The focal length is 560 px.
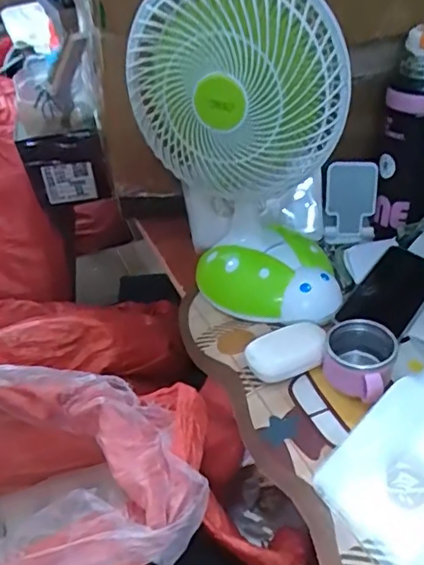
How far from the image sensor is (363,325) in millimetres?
542

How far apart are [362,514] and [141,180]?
522mm

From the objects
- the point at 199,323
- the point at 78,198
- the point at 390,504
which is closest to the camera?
the point at 390,504

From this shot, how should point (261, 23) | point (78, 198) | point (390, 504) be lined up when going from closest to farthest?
1. point (390, 504)
2. point (261, 23)
3. point (78, 198)

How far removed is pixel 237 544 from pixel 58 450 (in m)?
0.282

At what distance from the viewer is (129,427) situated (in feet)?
1.924

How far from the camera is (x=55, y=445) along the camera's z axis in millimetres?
689

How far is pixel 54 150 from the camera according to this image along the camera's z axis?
32.42 inches

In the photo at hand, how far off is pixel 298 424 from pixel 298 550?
0.132m

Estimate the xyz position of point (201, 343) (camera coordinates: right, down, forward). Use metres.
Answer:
(-0.012, 0.069, 0.632)

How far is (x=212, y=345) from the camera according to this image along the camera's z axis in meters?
0.621

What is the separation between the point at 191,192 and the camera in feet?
2.427

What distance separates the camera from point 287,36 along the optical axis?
0.485m

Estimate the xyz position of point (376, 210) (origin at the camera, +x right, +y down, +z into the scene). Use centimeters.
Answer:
(21.9, -9.5, 74.5)

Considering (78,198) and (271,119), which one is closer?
(271,119)

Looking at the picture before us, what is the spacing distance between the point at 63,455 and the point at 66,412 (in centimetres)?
13.7

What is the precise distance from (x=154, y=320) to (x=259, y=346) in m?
0.329

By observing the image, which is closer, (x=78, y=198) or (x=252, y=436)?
(x=252, y=436)

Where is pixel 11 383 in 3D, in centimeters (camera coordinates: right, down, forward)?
(-21.1, 10.8, 60.2)

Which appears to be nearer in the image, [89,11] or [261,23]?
[261,23]

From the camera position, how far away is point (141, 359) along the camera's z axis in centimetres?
80.8

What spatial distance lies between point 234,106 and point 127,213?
354mm

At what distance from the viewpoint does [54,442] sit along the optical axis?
0.686m
